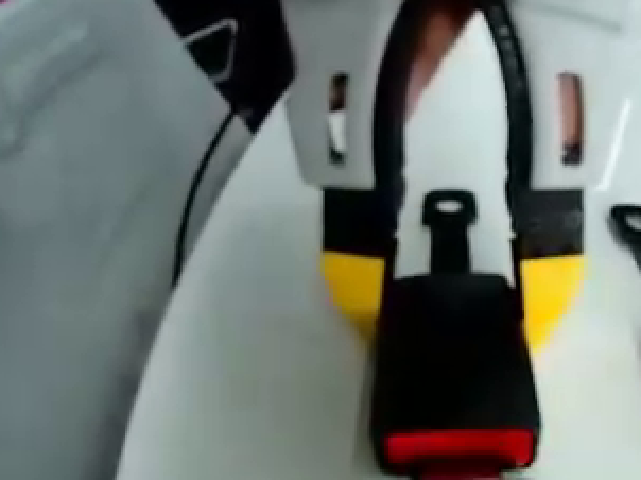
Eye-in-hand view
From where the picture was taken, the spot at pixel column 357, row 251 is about 0.14 meters away.
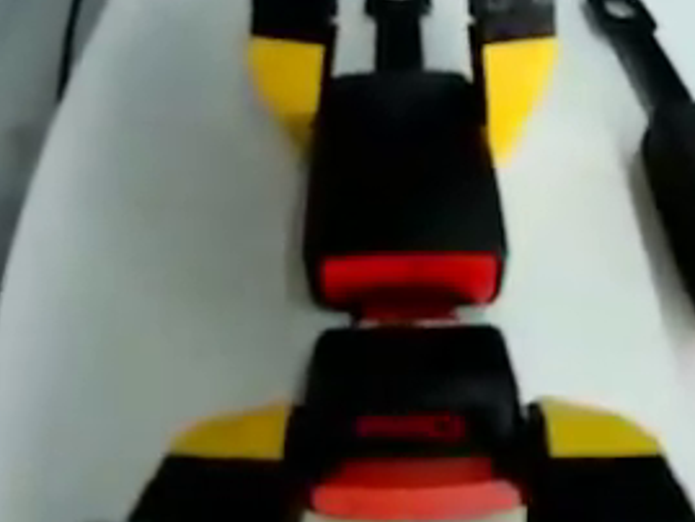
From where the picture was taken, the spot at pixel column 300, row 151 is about 0.18 meters away.
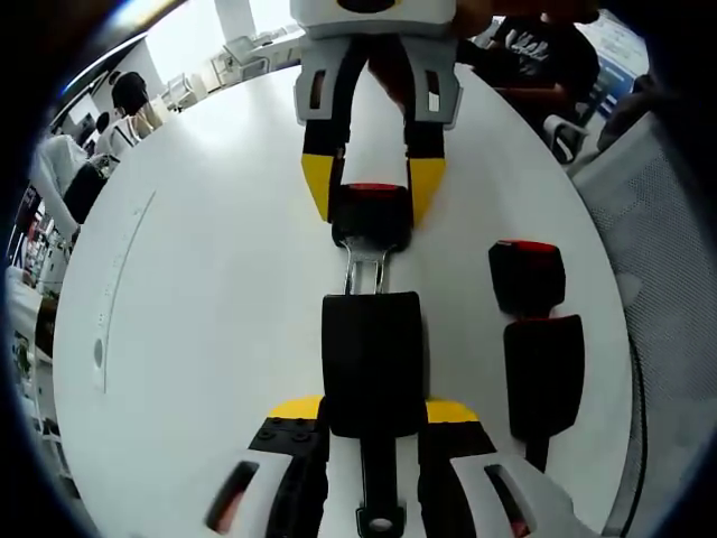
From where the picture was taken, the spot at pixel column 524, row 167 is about 0.19 meters away.
